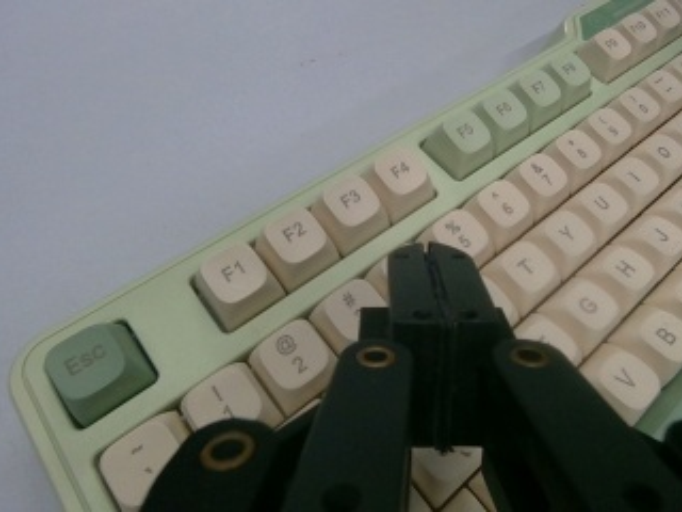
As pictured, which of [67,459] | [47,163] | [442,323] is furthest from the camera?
[47,163]

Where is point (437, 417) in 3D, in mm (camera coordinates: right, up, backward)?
(16, -27, -77)

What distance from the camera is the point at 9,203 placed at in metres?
0.184

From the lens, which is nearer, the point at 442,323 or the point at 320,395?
the point at 442,323

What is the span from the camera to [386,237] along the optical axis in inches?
5.40

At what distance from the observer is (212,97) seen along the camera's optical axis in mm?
217

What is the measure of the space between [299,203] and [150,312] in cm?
5.0

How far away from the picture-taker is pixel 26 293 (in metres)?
0.163

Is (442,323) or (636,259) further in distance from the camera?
(636,259)

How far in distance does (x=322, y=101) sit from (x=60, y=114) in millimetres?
115

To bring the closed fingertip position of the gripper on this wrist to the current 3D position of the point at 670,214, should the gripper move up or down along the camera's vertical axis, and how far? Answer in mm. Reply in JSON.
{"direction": "up", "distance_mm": 21}

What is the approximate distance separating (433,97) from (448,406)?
175 mm

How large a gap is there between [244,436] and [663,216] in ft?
0.473

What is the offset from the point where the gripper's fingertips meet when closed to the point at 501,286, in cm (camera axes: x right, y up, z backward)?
(2.6, -0.1, -1.3)

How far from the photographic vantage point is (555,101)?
160 millimetres

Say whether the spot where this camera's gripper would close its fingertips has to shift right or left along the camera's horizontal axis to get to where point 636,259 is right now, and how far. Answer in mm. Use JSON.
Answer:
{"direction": "right", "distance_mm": 69}

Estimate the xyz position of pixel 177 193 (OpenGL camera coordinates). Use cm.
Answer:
(-6.3, 2.5, -18.7)

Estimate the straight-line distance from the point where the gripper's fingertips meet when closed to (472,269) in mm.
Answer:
27

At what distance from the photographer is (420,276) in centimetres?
8.6

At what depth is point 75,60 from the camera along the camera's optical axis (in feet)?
0.761

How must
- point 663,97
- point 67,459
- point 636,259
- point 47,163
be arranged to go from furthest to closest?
point 47,163 → point 663,97 → point 636,259 → point 67,459

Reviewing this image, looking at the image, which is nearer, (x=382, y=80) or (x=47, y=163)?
(x=47, y=163)

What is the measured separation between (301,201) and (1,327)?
0.107 m

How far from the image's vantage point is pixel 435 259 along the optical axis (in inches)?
3.55

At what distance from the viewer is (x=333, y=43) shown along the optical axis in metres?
0.240

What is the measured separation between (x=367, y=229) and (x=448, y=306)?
0.059 m

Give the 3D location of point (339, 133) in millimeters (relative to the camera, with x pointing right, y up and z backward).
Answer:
(0, 54, -204)
